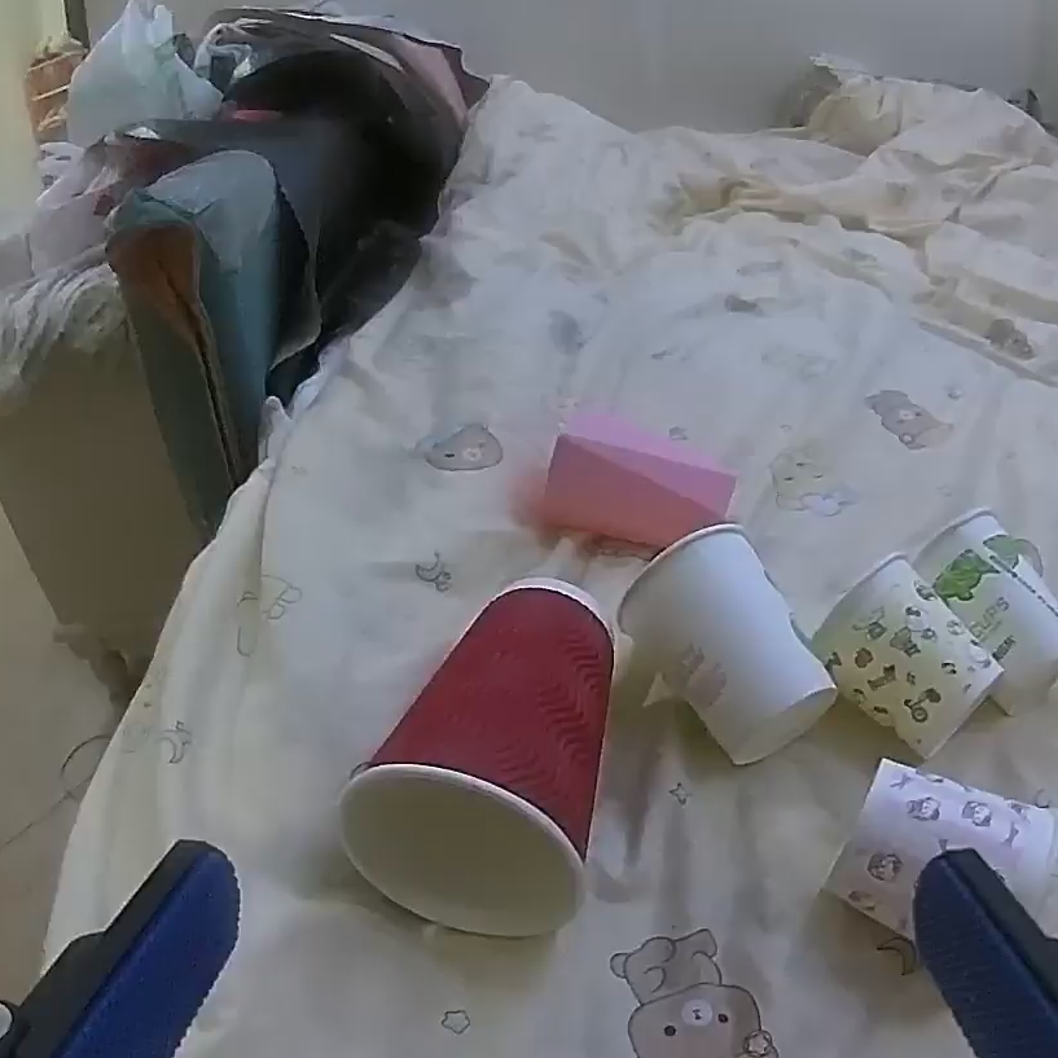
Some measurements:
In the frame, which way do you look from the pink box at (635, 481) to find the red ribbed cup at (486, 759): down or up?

down

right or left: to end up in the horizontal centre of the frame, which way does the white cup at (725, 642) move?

left

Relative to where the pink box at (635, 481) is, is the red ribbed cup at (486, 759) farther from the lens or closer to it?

closer

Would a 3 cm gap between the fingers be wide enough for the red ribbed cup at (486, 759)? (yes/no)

no

